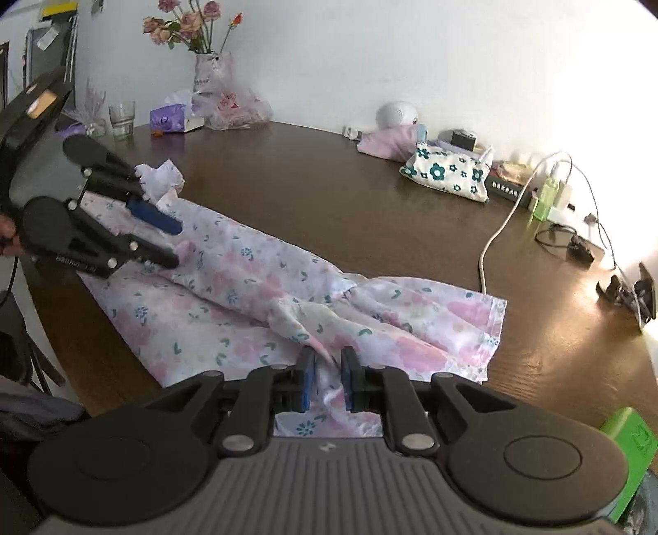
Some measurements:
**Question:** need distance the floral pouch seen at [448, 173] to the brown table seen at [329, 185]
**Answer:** The distance is about 21.6 centimeters.

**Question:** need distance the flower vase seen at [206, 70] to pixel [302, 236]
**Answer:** The distance is about 88.0 centimeters.

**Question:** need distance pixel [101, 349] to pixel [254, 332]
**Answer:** The distance is about 12.6 centimeters.

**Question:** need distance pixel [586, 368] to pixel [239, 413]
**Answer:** The distance is about 32.1 centimeters.

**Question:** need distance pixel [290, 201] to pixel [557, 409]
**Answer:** The distance is about 38.8 centimeters.

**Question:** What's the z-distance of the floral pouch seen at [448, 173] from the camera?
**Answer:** Its depth is about 49.1 centimeters.

